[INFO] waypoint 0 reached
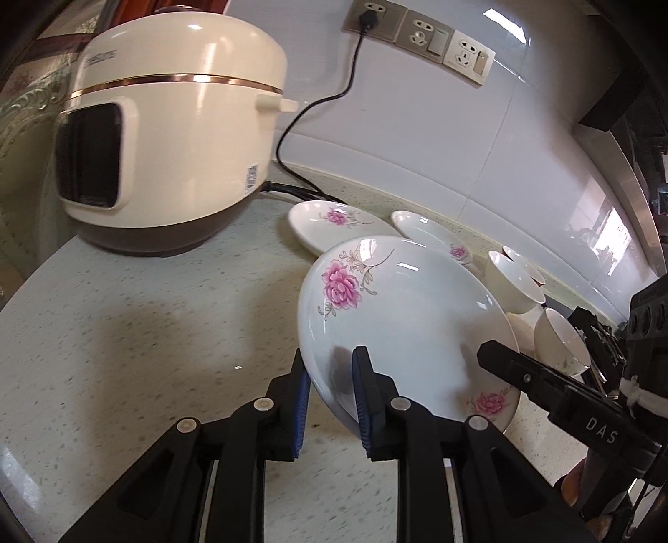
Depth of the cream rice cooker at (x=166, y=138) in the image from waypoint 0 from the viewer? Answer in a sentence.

From the lens, the cream rice cooker at (x=166, y=138) in the image from waypoint 0 is about 13.0 centimetres away.

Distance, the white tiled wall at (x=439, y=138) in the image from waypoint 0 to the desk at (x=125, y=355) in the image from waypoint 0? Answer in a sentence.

The white tiled wall at (x=439, y=138) in the image from waypoint 0 and the desk at (x=125, y=355) in the image from waypoint 0 sit about 50.2 centimetres from each other.

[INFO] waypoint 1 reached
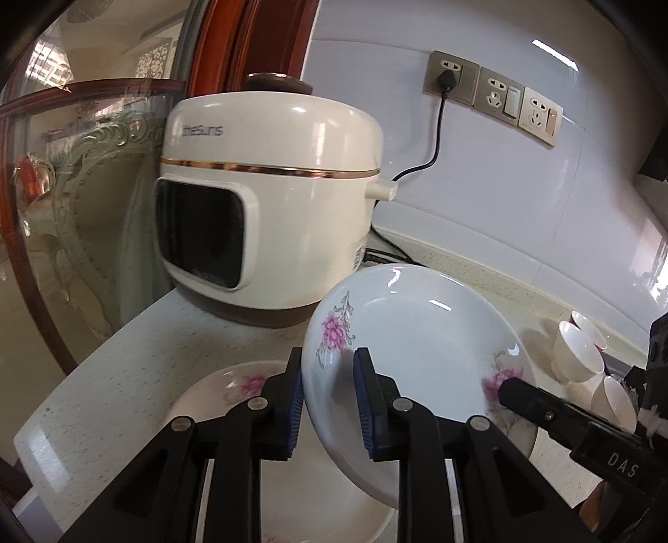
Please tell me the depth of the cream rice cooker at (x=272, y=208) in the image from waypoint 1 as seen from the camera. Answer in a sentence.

In camera coordinates, the cream rice cooker at (x=272, y=208) in the image from waypoint 1 has a depth of 17.2 centimetres.

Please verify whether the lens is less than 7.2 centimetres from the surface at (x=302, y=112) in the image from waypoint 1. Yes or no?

No

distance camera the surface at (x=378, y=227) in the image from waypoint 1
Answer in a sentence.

The camera is separated from the surface at (x=378, y=227) in the image from waypoint 1 by 46.2 centimetres.

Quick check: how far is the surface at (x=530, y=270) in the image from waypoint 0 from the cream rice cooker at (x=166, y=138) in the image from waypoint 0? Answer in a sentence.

A straight line from the surface at (x=530, y=270) in the image from waypoint 0 to the cream rice cooker at (x=166, y=138) in the image from waypoint 0 would be 56.0 centimetres long.

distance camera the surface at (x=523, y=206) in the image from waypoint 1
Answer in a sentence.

Measured from the camera, the surface at (x=523, y=206) in the image from waypoint 1 is 34.8 centimetres away.

